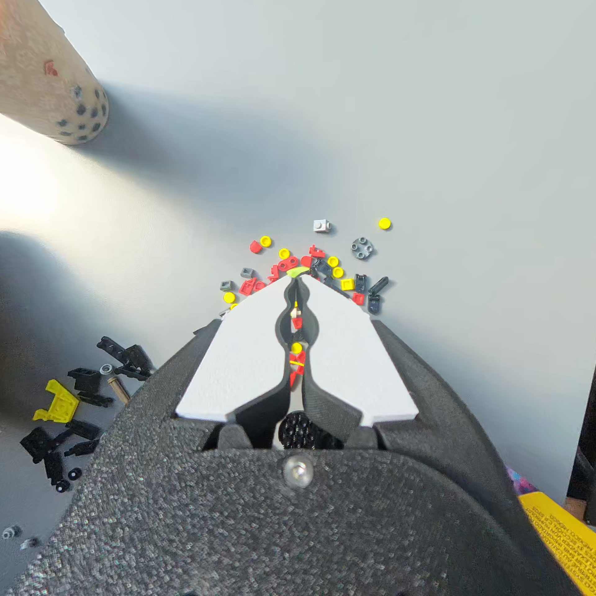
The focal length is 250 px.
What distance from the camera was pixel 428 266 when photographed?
7.46 inches

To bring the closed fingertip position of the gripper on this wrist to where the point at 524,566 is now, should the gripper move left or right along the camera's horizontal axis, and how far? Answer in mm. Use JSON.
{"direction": "right", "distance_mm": 36}

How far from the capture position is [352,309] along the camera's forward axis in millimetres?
101

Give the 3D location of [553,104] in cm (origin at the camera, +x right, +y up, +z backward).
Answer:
(19.4, 14.7, -19.0)

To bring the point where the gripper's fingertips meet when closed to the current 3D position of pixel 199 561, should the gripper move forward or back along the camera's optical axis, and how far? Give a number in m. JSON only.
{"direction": "back", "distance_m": 0.104}

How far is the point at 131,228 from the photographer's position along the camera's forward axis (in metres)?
0.187

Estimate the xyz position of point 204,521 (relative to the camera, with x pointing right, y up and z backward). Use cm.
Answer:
(-1.6, -3.8, -4.3)

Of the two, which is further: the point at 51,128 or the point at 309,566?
the point at 51,128

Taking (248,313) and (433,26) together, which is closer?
(248,313)

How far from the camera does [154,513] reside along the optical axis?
4.3cm

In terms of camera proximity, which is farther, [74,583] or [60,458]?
[60,458]

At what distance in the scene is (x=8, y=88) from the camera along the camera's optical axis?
0.432 feet

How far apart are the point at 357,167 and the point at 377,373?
0.552 ft

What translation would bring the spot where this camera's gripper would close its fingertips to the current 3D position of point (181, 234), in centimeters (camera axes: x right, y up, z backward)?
(-8.7, 3.7, -4.4)

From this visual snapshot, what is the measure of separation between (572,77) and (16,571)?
560mm

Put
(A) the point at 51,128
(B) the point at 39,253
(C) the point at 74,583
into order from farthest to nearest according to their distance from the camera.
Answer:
(B) the point at 39,253
(A) the point at 51,128
(C) the point at 74,583

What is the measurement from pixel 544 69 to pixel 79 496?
34.2cm

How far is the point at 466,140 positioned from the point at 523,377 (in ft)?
0.609

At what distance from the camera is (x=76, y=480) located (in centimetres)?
18.7

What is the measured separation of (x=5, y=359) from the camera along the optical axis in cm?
18.6

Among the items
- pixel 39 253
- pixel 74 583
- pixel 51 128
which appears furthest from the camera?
pixel 39 253

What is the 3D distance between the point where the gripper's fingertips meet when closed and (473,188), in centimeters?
15.9

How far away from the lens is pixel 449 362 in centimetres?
19.0

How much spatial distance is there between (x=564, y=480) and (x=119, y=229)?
0.386 m

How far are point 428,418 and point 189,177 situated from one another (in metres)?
0.208

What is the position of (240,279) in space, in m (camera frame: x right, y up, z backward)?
(-0.043, 0.014, -0.188)

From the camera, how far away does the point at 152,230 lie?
0.615 ft
